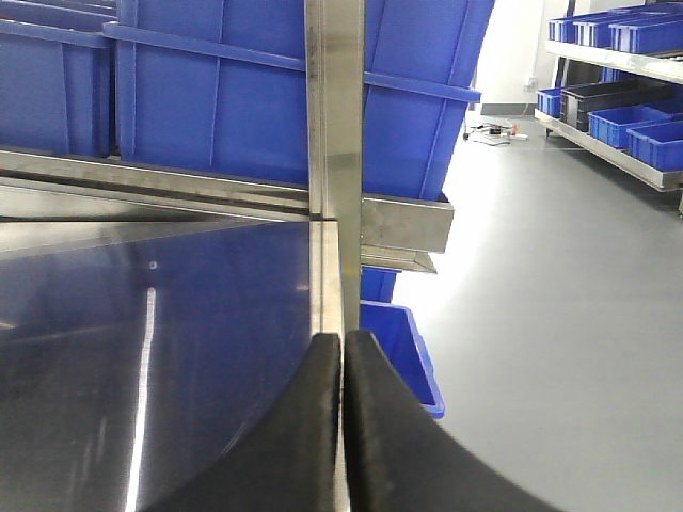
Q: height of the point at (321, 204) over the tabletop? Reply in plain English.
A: The point at (321, 204) is 1.9 cm above the tabletop.
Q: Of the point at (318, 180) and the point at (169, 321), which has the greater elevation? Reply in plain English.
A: The one that's higher is the point at (318, 180).
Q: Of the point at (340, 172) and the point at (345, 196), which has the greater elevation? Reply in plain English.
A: Of the point at (340, 172) and the point at (345, 196), the point at (340, 172) is higher.
